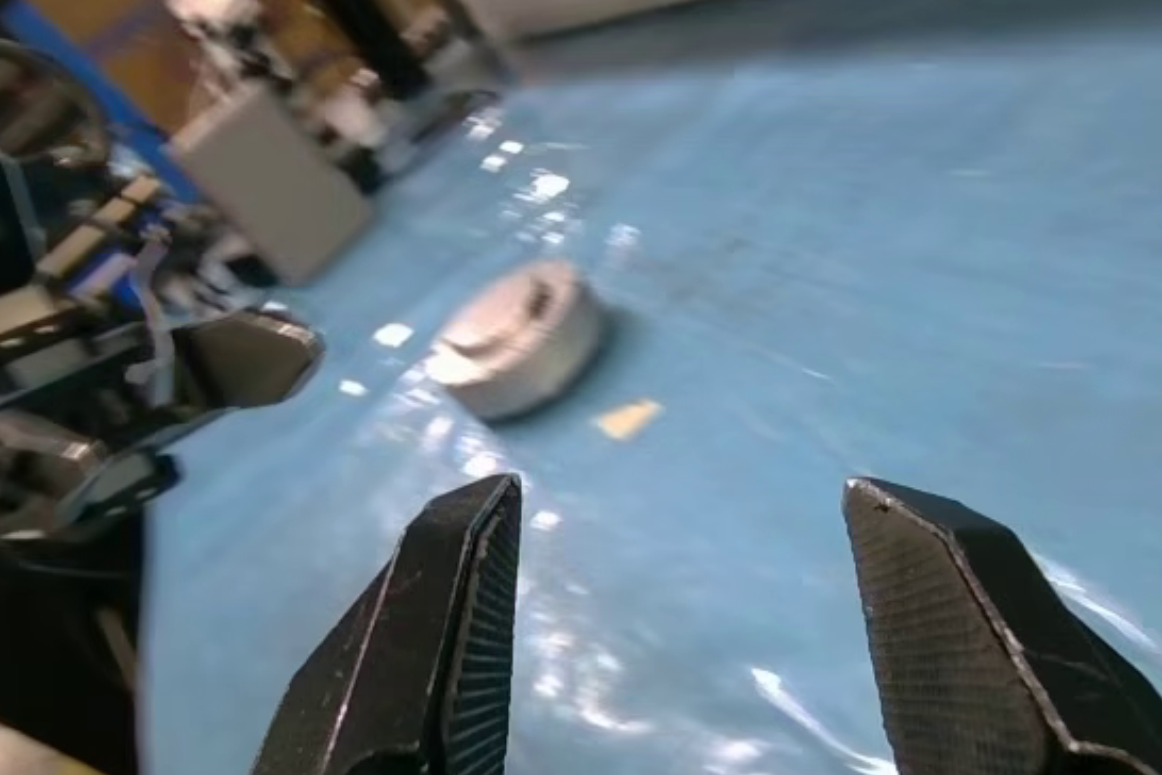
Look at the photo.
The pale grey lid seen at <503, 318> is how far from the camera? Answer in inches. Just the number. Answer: 16
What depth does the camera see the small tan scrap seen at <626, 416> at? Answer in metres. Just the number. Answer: 0.37
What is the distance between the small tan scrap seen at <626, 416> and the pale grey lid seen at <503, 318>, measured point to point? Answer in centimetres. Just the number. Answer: 9
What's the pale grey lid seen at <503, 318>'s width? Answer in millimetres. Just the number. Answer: 86
